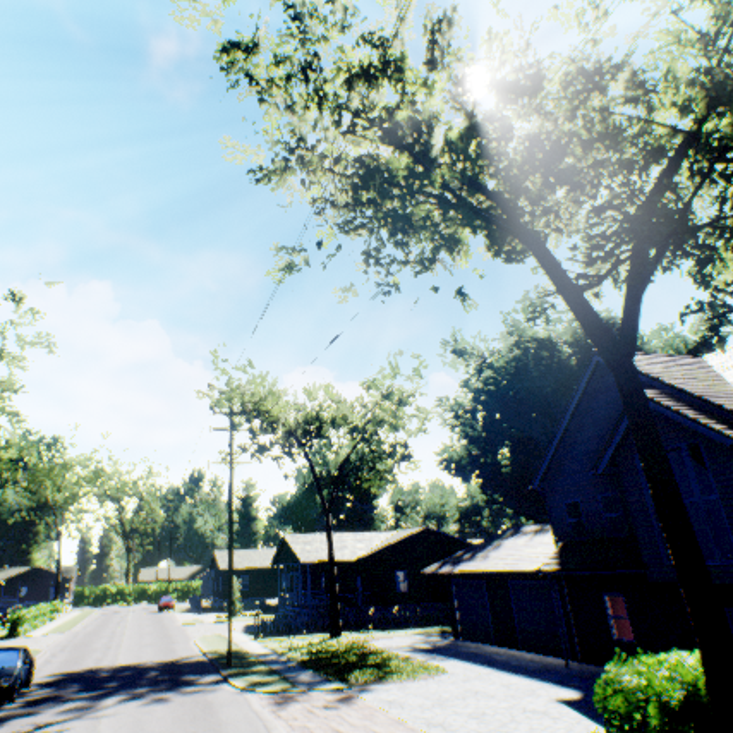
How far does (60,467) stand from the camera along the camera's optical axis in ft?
219

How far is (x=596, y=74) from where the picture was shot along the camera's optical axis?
1214 centimetres

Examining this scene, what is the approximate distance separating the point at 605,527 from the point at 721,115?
15.2 metres

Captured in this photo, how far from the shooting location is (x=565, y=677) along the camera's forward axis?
68.5 feet

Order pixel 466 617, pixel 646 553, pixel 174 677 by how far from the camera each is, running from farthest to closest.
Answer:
pixel 466 617, pixel 174 677, pixel 646 553

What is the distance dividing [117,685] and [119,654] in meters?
10.1

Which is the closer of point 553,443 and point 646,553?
point 646,553

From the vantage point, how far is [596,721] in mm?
15236

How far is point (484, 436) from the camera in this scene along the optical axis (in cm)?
5409

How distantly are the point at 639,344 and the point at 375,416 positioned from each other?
28.5m

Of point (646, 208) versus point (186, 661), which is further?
point (186, 661)

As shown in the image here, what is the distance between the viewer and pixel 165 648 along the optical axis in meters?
32.4

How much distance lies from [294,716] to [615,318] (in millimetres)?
46878

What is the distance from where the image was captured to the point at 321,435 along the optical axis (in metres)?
41.1

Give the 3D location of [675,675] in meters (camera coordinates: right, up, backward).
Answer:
(4.68, -4.73, -9.36)

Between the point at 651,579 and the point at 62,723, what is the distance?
741 inches

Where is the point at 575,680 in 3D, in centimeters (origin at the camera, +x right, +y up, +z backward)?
(695, -1060, -2025)

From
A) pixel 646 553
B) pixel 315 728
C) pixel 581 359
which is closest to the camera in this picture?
pixel 315 728

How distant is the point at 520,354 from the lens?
5691cm

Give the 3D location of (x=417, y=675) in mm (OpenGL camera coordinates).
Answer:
(1780, -11596, -21802)

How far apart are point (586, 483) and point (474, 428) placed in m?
35.0

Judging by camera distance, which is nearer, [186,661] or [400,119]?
[400,119]

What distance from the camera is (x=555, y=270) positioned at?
12.9 meters
